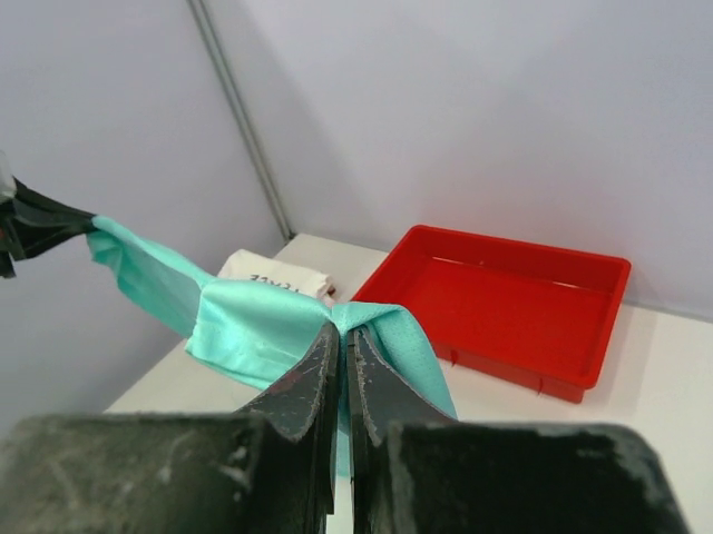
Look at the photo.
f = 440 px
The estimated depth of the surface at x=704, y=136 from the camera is 0.59 m.
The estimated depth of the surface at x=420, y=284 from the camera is 0.94 m.
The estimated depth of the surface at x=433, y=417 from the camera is 0.07 m.
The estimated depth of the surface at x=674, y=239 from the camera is 0.70 m.
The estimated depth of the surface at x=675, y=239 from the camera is 0.70 m.
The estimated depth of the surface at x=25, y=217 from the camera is 0.39 m.
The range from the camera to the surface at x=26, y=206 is 0.40 m.
